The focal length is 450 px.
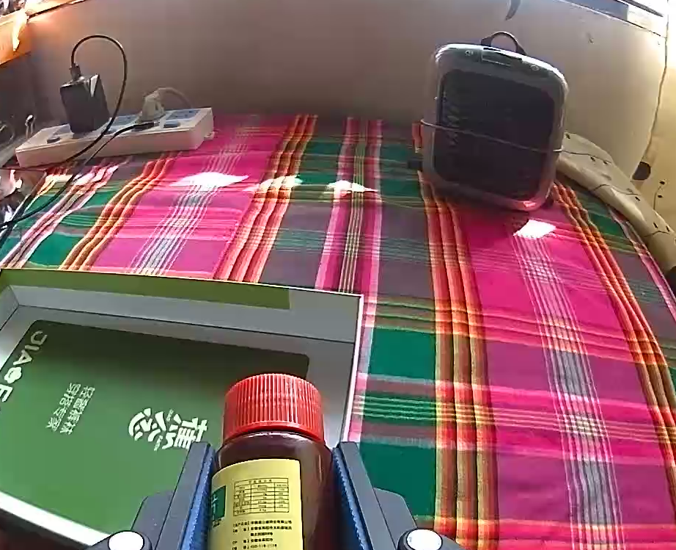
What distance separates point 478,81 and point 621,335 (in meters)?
0.214

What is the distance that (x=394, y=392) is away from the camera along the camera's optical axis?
0.740 feet

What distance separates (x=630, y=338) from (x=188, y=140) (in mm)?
448

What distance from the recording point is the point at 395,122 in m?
0.535

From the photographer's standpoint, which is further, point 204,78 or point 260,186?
point 204,78

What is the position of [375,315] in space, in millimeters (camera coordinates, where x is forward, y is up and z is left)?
(269, -24, -22)

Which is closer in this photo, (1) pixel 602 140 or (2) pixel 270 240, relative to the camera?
(2) pixel 270 240

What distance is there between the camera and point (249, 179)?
1.325 ft

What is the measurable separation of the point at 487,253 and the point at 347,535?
276 millimetres

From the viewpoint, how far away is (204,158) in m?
0.439

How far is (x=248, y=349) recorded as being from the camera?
240 mm

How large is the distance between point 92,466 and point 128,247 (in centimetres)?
18.4

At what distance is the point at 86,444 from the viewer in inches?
7.34

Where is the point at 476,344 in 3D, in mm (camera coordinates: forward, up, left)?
(254, -38, -82)

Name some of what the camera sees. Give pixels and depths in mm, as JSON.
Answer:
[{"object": "pink-and-green plaid cloth", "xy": [528, 365], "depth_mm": 243}, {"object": "amber bottle", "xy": [276, 512], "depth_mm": 83}]

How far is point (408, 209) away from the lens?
36.8cm

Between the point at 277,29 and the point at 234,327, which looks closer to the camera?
the point at 234,327

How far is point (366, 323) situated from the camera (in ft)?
0.864
